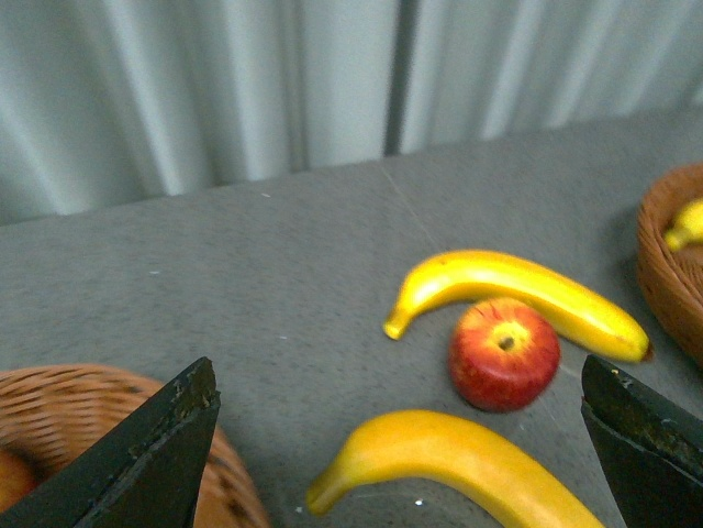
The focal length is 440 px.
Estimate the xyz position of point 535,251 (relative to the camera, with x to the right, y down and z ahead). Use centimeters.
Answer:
(17.4, -1.8, 41.3)

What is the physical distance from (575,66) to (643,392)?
0.571 metres

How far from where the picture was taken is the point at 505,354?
0.264m

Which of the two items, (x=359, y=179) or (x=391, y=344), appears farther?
(x=359, y=179)

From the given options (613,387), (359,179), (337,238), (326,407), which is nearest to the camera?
(613,387)

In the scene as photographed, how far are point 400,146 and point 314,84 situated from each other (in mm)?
127

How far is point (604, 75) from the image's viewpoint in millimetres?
561

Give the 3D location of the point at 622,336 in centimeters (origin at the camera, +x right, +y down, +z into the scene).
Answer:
(19.3, 4.7, 31.0)

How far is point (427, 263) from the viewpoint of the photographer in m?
0.353

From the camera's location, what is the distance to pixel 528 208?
460 mm

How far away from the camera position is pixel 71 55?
0.362 metres

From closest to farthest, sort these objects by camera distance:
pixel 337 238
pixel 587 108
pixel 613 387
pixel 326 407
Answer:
pixel 613 387 < pixel 326 407 < pixel 337 238 < pixel 587 108

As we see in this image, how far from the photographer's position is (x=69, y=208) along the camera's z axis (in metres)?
0.431

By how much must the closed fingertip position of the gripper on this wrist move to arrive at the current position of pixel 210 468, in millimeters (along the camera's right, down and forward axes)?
(-74, 69, 98)

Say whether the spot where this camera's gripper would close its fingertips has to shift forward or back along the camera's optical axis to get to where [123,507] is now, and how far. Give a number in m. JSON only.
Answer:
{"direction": "back", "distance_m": 0.038}

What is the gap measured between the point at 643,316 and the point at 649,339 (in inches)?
2.24

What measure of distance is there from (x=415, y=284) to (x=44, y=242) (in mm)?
339

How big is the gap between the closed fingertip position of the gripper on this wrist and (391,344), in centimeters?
23.7

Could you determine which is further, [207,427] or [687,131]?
[687,131]

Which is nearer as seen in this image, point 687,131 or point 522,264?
point 522,264

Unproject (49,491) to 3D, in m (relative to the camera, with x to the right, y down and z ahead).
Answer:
(-0.043, 0.031, 0.062)

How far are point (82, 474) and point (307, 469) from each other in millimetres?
222

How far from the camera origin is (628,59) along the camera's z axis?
55.7 cm

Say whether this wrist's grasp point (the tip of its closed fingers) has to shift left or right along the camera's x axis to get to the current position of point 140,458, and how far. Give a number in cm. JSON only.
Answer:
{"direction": "left", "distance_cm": 4.2}

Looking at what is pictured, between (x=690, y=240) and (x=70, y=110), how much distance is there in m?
0.558

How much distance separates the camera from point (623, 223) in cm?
44.6

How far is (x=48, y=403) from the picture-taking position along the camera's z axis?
0.226m
